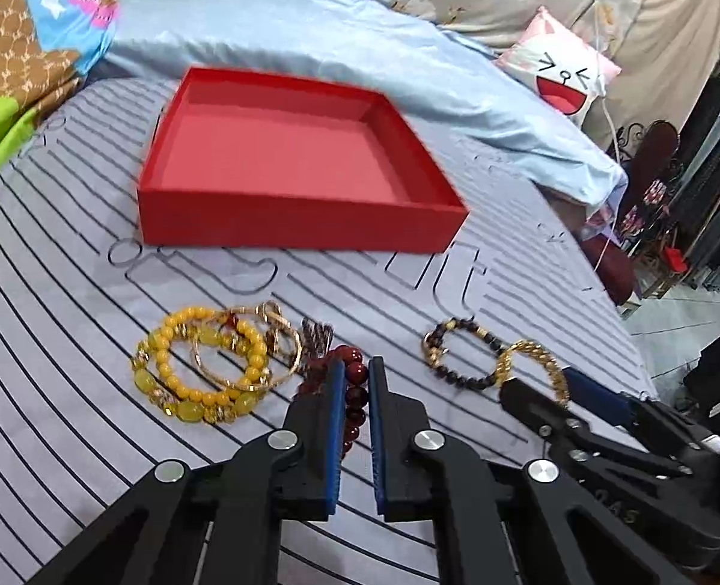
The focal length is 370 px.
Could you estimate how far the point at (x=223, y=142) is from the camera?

Approx. 0.323 metres

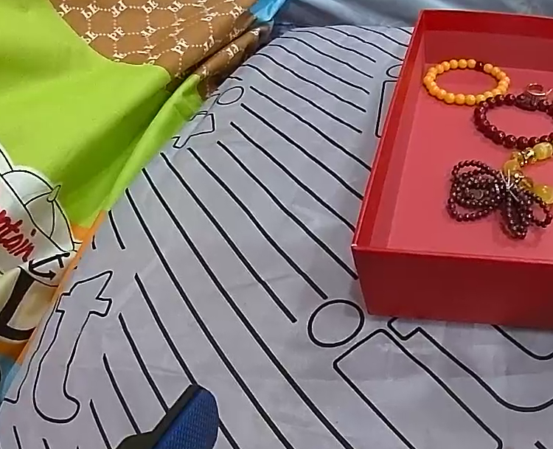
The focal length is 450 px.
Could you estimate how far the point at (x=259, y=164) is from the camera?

Approx. 0.295 metres

